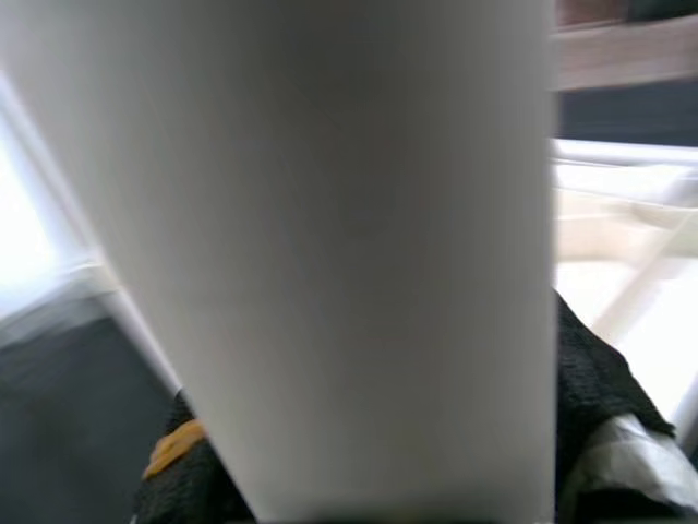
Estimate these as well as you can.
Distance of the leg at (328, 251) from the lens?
Measured from the camera, the leg at (328, 251) is 0.050 m away.
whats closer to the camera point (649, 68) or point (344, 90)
Checking point (649, 68) against point (344, 90), the one with less depth is point (344, 90).
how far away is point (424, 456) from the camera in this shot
Point (424, 456) appears at a camera distance of 0.063 m.
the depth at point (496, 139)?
Point (496, 139) sits 0.047 m from the camera.
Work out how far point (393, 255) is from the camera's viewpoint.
From the lens, point (393, 255) is about 0.050 m away.
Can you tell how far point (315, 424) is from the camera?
In camera coordinates, point (315, 424) has a depth of 0.061 m.
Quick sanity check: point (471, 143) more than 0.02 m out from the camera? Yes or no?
yes
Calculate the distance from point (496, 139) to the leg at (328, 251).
distance from point (496, 139) to the leg at (328, 251) is roughly 0.022 m
